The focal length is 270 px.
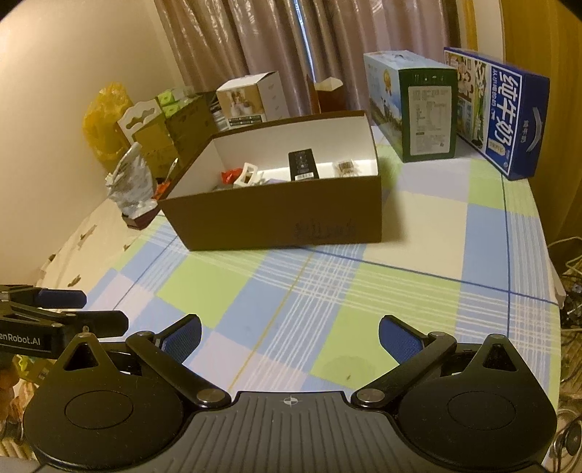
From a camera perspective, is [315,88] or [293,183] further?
[315,88]

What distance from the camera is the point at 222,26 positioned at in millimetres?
1205

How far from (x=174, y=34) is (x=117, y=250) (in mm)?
1590

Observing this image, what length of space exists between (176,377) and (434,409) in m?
0.065

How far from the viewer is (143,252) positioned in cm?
52.2

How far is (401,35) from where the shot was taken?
953 mm

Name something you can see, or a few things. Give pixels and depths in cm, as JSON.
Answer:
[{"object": "brown open box", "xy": [284, 222], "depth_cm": 39.1}, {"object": "black carton", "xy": [304, 166], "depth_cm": 43.3}]

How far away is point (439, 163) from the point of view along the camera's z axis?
19.44 inches

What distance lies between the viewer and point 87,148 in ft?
4.246

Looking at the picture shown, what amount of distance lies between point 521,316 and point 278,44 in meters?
1.676

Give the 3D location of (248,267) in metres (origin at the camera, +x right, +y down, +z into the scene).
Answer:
(-0.065, 0.025, 0.424)

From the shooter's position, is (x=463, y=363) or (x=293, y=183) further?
(x=293, y=183)

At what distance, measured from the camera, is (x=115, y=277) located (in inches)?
19.11

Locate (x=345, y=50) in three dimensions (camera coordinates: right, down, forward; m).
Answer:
(0.291, -1.077, 1.144)

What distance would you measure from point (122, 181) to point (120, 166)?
7.8cm

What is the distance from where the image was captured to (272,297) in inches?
14.75

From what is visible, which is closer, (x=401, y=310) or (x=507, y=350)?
(x=507, y=350)

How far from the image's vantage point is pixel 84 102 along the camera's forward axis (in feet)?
3.759
